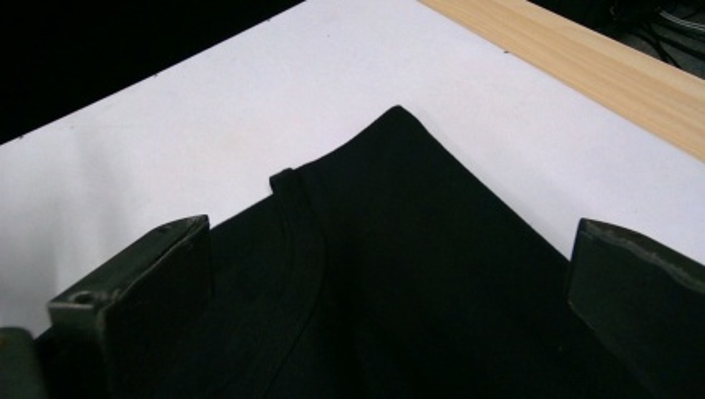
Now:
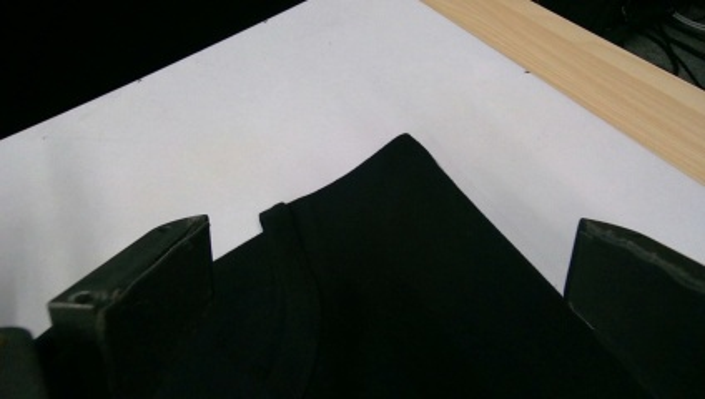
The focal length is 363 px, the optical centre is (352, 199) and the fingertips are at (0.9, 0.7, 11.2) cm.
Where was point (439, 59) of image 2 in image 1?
[427, 44]
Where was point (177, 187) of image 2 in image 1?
[193, 163]
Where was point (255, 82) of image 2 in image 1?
[260, 71]
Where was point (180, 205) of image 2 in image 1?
[197, 178]
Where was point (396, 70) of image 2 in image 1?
[388, 55]
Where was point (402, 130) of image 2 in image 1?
[395, 103]
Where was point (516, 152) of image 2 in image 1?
[498, 119]
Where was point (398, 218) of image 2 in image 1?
[393, 177]
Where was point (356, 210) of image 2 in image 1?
[356, 172]
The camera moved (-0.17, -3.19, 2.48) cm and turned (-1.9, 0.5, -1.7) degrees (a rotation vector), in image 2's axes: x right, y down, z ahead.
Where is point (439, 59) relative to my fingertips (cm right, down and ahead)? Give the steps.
In image 1: (427, 44)
Lens distortion: small
With the camera's turn undone = (427, 44) rotated by (1.9, -0.5, 1.7) degrees = (430, 32)
Disparity in y = 32 − 59 = -27 px
Pixels from centre = 32 − 199 = -167 px
Depth = (focal length × move down − pixels from centre × move ahead) / disparity = (363 × (-3.19) − (-167) × 2.48) / (-27) = (-1157.97 − (-414.16)) / (-27) = -743.81 / (-27) = 27.5 cm
Right of the camera ≈ 6.7 cm
Down from the camera ≈ -10.8 cm
Offset = (right, down, depth) − fingertips = (6.7, -10.8, 27.5) − (0.9, 0.7, 11.2) = (5.8, -11.5, 16.3) cm
Between the fingers? no
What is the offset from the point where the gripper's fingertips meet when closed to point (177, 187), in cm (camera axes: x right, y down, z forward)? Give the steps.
In image 1: (193, 163)
Lens distortion: small
With the camera's turn undone = (193, 163) rotated by (1.9, -0.5, 1.7) degrees = (190, 146)
Disparity in y = 146 − 187 = -41 px
Pixels from centre = 146 − 199 = -53 px
Depth = (focal length × move down − pixels from centre × move ahead) / disparity = (363 × (-3.19) − (-53) × 2.48) / (-41) = (-1157.97 − (-131.44)) / (-41) = -1026.53 / (-41) = 25.0 cm
Right of the camera = (x − centre x) × depth / focal length = (177 − 352) × 25.0 / 363 = -12.1 cm
Down from the camera = (y − centre y) × depth / focal length = (187 − 199) × 25.0 / 363 = -0.8 cm
Offset = (right, down, depth) − fingertips = (-12.1, -0.8, 25.0) − (0.9, 0.7, 11.2) = (-13.0, -1.5, 13.8) cm
Between the fingers? no
